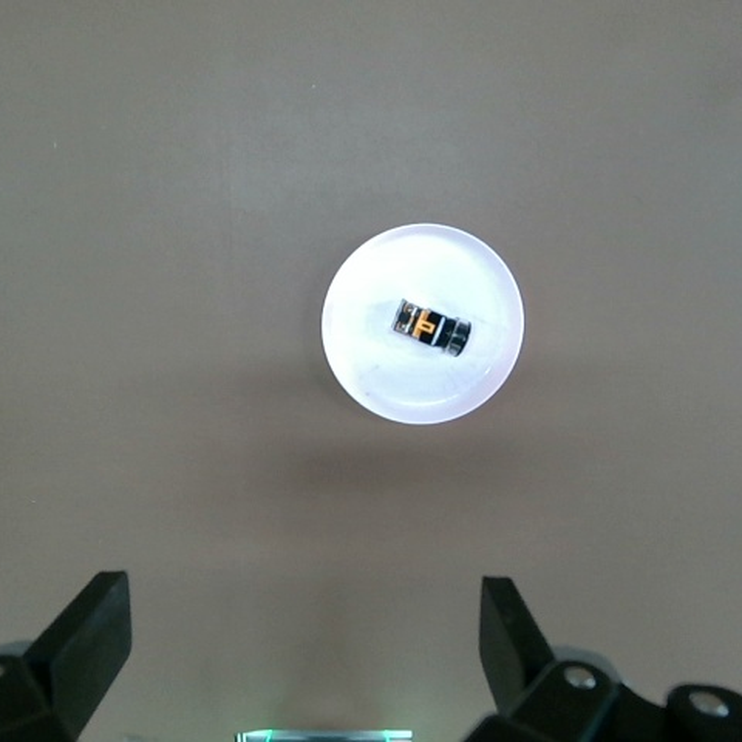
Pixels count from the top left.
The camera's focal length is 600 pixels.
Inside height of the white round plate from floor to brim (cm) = 1.5
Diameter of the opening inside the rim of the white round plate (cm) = 17.5
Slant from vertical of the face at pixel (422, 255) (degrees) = 86
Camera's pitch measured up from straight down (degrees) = 11
